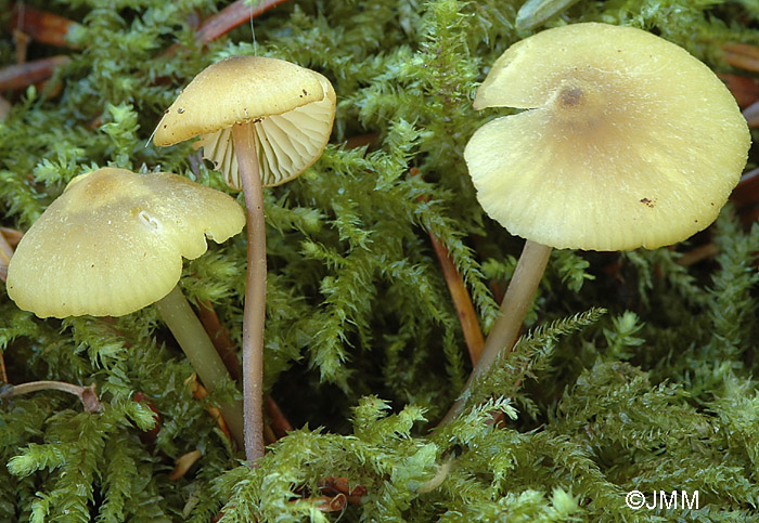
Question: What's the range from the camera to the small mushroom with gills @ <254, 157>? Round it. Say it as you would aloud.
Answer: Nine centimetres

Question: How far would I have to move to get from the mushroom stem @ <252, 289> to the small mushroom with gills @ <254, 157> in a straight line? Round it. Say it as you would aloud.
Answer: One centimetre

Question: Taking 5.8 centimetres as the threshold, is the mushroom stem @ <252, 289> beyond it from the camera? (yes/no)
Answer: Yes

Question: Say the depth of the yellow mushroom cap @ <605, 140>. Round it. Say it as you would aloud.
Answer: Eight centimetres

